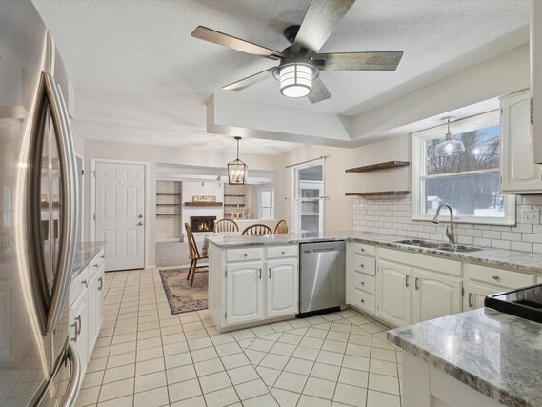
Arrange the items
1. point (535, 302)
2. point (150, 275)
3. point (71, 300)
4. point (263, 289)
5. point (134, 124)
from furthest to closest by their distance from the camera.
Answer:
point (150, 275) → point (134, 124) → point (263, 289) → point (71, 300) → point (535, 302)

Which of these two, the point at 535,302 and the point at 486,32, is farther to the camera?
the point at 486,32

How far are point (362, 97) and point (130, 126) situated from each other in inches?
133

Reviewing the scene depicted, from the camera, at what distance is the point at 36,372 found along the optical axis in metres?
0.79

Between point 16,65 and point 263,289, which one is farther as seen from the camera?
point 263,289

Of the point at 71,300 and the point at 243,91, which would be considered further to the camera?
the point at 243,91

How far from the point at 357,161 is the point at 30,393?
4096 mm

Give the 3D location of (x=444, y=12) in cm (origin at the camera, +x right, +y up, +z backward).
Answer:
(108, 118, -178)

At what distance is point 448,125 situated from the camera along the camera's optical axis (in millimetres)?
2952

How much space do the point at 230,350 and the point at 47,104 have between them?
2.34 m

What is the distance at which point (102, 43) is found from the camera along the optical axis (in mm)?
2206

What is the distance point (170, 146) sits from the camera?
5.86 metres

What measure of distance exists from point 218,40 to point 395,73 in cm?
171

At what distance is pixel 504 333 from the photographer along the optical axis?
0.86 m

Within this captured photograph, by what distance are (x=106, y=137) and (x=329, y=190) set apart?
13.0ft

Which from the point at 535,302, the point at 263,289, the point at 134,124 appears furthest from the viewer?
the point at 134,124

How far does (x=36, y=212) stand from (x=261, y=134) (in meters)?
2.89

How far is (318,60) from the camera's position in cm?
193

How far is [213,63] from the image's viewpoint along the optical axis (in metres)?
2.46

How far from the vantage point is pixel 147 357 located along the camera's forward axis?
97.1 inches

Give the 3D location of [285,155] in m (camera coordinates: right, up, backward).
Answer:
(0.33, 1.05, -6.45)

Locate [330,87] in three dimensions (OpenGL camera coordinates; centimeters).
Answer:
(60, 117, -293)

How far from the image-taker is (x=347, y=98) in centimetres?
320
